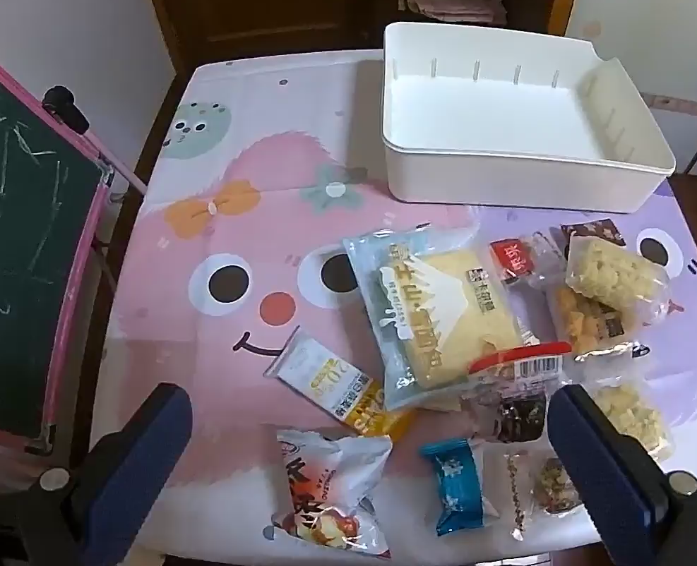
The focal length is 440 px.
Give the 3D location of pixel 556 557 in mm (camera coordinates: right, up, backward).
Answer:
(482, -659, -792)

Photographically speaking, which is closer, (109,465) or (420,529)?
(109,465)

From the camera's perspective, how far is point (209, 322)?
1.296 feet

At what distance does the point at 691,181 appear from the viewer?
1286 millimetres

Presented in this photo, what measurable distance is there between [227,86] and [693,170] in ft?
5.486

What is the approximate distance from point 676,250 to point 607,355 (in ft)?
0.681

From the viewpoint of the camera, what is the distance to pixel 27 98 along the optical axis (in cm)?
51.0

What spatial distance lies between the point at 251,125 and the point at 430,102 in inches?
9.17

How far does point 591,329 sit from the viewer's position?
12.60 inches

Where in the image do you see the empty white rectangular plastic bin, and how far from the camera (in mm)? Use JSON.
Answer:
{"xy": [516, 184], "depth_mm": 397}

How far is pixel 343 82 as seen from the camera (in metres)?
0.552

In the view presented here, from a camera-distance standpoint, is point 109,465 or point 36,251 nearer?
point 109,465

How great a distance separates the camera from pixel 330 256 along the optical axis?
42.0cm

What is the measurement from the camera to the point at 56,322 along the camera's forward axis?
21.42 inches

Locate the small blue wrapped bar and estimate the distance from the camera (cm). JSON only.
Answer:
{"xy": [456, 488], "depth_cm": 29.0}

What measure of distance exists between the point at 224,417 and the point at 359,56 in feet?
1.716

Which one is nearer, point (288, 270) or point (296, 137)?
point (288, 270)

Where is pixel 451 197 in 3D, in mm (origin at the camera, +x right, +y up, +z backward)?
(104, 87, -426)

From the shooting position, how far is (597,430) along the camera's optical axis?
8.2 centimetres

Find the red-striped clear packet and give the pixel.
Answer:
(516,364)
